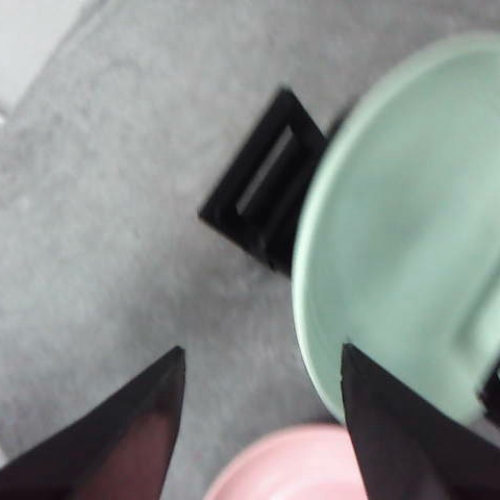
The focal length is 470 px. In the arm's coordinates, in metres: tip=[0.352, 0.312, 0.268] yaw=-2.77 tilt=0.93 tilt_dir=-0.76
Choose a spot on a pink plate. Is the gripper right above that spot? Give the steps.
Pink plate: at (306, 463)
Going straight down, the gripper lands at: (432, 428)
Error right in the picture ≈ -0.083 m
Error up in the picture ≈ -0.020 m
Picture right, in the arm's axes = (cos(yaw), sin(yaw)) = (cos(-2.77), sin(-2.77)) = (-0.932, -0.363)
Picture up, in the arm's axes = (-sin(yaw), cos(yaw)) = (0.363, -0.932)
Move = error right × picture right + error up × picture up = -0.083 × (-0.932, -0.363) + (-0.020) × (0.363, -0.932) = (0.070, 0.049) m
New position = tip + move = (0.352, 0.312) + (0.070, 0.049) = (0.422, 0.361) m
Length of the move = √(0.070² + 0.049²) = 0.085 m
Lined up (within 0.02 m)? 0.085 ≥ 0.02, so no
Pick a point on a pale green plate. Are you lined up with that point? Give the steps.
Pale green plate: at (445, 207)
Going straight down, the gripper lands at: (432, 428)
Error right in the picture ≈ 0.040 m
Error up in the picture ≈ 0.099 m
Picture right, in the arm's axes = (cos(yaw), sin(yaw)) = (cos(-2.77), sin(-2.77)) = (-0.932, -0.363)
Picture up, in the arm's axes = (-sin(yaw), cos(yaw)) = (0.363, -0.932)
Move = error right × picture right + error up × picture up = 0.040 × (-0.932, -0.363) + 0.099 × (0.363, -0.932) = (-0.001, -0.107) m
New position = tip + move = (0.352, 0.312) + (-0.001, -0.107) = (0.351, 0.205) m
Length of the move = √((-0.001)² + (-0.107)²) = 0.107 m
Lined up (within 0.02 m)? 0.107 ≥ 0.02, so no
